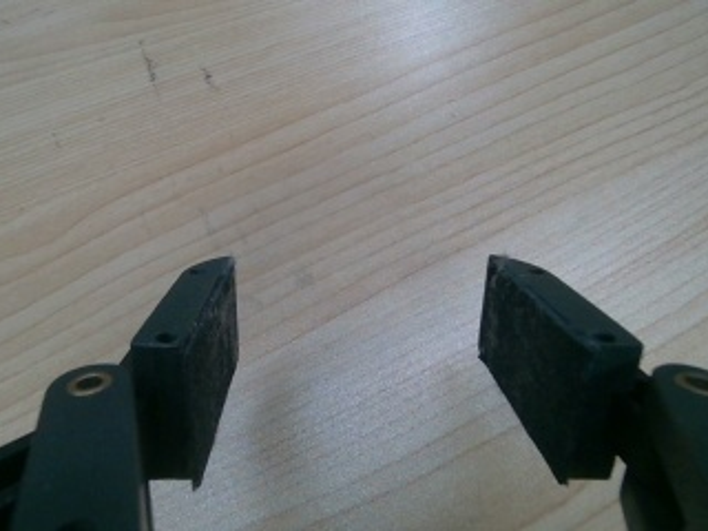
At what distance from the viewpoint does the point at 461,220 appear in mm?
154

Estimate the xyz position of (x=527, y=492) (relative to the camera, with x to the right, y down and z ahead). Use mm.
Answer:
(41, 54, 117)

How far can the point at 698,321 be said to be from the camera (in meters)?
0.137

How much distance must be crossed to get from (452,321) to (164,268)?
8.9cm

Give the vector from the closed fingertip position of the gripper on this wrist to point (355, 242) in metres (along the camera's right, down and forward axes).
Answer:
(0.001, -0.015, 0.037)

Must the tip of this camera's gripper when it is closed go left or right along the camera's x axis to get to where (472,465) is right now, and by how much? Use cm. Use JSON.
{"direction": "right", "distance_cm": 2.9}

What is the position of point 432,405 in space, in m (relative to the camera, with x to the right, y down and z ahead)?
(0.020, 0.036, 0.127)

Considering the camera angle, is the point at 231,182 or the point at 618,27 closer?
the point at 231,182

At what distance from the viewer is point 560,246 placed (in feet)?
0.487

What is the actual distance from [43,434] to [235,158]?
0.420ft

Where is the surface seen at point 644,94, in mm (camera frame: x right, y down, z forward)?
(102, -60, 178)

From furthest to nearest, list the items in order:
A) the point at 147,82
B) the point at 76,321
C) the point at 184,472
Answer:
the point at 147,82, the point at 76,321, the point at 184,472

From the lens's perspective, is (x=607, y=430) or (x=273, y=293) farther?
(x=273, y=293)

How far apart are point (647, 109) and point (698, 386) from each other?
13.6 cm

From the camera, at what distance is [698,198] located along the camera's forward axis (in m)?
0.156

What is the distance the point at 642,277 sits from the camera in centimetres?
14.3

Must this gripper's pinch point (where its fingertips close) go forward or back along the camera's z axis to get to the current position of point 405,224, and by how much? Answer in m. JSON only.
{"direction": "forward", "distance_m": 0.039}

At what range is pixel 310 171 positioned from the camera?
0.540 ft

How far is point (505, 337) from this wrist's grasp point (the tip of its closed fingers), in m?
0.036

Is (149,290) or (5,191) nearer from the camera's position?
(149,290)

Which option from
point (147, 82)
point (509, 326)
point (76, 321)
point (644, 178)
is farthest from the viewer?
point (147, 82)

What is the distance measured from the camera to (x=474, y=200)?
157mm

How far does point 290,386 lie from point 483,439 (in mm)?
51

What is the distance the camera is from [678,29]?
0.633ft

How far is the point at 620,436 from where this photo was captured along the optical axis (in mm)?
74

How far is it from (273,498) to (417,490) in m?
0.035

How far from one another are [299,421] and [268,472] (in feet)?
0.048
